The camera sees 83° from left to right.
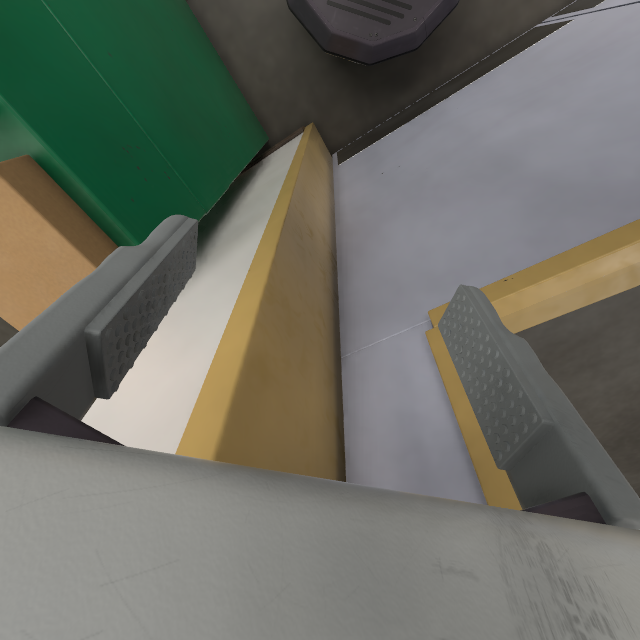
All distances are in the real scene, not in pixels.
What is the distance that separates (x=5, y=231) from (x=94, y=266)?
0.309 ft

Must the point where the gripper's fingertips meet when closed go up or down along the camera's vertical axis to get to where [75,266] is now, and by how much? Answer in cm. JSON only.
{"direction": "up", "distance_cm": 4.6}

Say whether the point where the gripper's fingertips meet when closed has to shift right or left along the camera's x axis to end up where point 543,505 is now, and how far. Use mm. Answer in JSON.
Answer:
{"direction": "right", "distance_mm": 42}

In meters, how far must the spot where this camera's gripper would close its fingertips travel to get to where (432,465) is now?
0.19

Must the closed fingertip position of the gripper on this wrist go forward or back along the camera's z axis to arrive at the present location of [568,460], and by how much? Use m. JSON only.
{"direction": "back", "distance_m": 0.062}

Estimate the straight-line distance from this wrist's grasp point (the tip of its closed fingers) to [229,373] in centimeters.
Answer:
12.7

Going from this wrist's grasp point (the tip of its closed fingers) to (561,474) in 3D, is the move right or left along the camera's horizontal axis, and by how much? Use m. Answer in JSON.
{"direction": "right", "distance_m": 0.054}

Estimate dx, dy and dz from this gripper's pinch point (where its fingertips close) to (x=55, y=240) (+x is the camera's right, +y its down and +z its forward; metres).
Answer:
(-0.302, -0.072, 0.258)

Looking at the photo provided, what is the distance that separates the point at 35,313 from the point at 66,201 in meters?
0.15

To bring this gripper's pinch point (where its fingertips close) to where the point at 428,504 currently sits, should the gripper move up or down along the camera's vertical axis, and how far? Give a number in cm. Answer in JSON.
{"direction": "down", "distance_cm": 4.3}

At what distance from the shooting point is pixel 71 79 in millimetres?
488

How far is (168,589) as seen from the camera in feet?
0.11

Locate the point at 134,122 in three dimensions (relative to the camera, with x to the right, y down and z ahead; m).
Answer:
(-0.302, -0.322, 0.582)

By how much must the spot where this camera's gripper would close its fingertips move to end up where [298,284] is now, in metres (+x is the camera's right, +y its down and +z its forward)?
(-0.028, -0.024, 0.271)

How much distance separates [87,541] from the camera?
3.6 cm

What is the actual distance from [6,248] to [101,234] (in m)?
0.10

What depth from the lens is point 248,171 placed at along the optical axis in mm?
1302

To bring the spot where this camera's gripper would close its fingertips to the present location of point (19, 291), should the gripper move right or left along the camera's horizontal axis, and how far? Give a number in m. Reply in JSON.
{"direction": "left", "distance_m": 0.376}

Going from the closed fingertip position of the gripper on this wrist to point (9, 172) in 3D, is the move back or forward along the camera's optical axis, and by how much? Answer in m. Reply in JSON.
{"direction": "forward", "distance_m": 0.230}

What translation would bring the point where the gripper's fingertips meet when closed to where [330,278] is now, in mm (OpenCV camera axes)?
(13, -48, 419)
